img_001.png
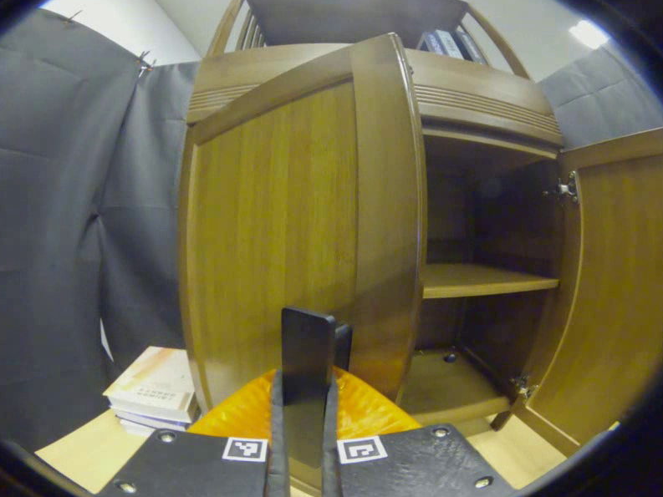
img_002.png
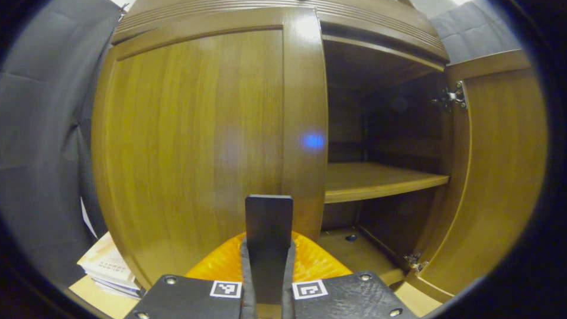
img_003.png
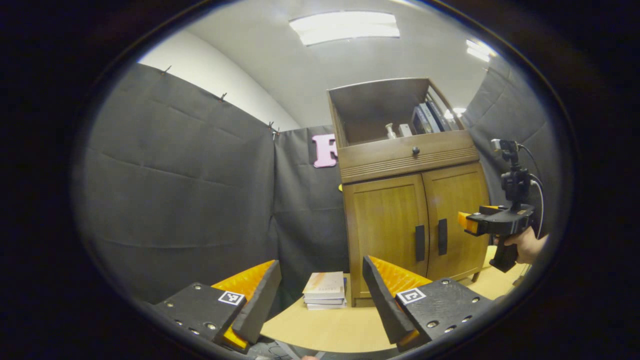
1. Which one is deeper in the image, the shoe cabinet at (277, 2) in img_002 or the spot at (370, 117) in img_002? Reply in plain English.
The spot at (370, 117) in img_002 sits farther back.
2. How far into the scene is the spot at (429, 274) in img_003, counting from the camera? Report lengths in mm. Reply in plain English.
It's roughly 344 mm from the lens.
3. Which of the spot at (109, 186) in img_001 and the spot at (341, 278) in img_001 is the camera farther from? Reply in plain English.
The spot at (109, 186) in img_001, it's more distant.
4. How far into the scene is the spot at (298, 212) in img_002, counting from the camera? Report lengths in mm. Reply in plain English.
The depth is 166 mm.
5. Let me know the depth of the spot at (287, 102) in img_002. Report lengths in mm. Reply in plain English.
Roughly 164 mm from the viewpoint.
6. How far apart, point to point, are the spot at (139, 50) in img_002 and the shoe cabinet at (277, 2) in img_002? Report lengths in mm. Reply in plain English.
approx 192 mm
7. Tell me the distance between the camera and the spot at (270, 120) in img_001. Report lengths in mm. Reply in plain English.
The depth is 176 mm.
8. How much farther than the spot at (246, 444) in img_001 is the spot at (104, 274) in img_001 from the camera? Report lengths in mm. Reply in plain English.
490 mm more distance.
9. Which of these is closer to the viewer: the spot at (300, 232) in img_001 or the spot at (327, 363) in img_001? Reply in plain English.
It looks like the spot at (327, 363) in img_001 is nearer.
